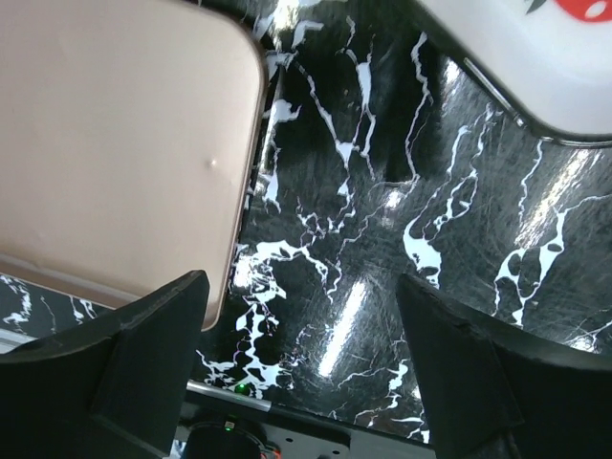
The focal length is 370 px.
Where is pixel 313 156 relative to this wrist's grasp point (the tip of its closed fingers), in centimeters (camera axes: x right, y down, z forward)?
(0.5, -5.5, 2.7)

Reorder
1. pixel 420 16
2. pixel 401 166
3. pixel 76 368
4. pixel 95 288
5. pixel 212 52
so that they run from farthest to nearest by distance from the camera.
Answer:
1. pixel 95 288
2. pixel 401 166
3. pixel 212 52
4. pixel 420 16
5. pixel 76 368

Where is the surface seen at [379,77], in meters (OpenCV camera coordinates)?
(0.030, -0.064, 0.153)

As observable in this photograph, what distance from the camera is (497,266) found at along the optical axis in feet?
0.64

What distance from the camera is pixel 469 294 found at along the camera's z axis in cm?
20.9

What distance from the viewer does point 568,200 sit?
170 mm

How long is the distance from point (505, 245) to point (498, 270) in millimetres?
16

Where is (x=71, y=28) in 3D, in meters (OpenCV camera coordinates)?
(-0.101, -0.088, 0.158)

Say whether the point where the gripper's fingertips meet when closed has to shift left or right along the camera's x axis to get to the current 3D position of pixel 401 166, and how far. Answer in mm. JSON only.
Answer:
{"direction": "right", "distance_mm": 45}

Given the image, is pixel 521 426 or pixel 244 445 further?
pixel 244 445

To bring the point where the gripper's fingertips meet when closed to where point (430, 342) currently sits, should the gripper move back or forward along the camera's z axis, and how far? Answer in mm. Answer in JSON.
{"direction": "back", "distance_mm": 41}

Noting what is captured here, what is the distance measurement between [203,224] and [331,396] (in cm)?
16.7

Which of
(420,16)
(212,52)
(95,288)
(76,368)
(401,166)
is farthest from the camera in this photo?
(95,288)

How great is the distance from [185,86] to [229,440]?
25.7 cm

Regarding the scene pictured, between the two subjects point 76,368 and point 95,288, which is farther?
point 95,288

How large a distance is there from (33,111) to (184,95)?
8.3 cm

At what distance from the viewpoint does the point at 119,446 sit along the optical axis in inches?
3.15

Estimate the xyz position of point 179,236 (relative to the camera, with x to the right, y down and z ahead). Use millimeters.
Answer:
(-73, 2, 213)

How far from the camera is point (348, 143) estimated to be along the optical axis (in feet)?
0.56

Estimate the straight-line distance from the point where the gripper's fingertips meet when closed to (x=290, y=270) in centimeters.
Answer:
6.9

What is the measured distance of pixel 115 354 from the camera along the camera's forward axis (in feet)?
0.25

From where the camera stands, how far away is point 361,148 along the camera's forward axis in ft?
0.56

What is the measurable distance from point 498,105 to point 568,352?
0.374ft

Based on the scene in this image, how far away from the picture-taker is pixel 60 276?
245 mm

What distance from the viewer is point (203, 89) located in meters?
0.16

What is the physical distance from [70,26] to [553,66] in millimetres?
195

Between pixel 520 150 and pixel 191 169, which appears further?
pixel 191 169
